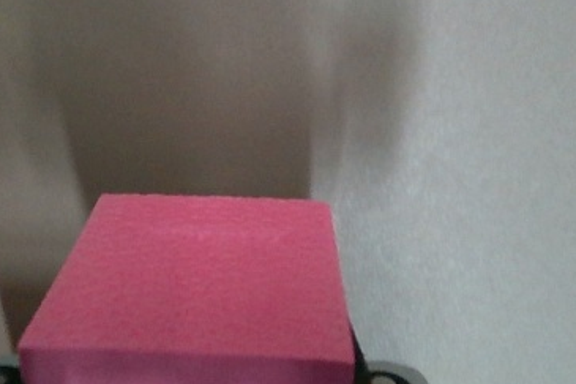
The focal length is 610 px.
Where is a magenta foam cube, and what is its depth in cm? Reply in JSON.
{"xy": [187, 345], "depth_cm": 11.0}
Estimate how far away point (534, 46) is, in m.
0.16
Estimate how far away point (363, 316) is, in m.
0.19
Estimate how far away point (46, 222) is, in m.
0.19
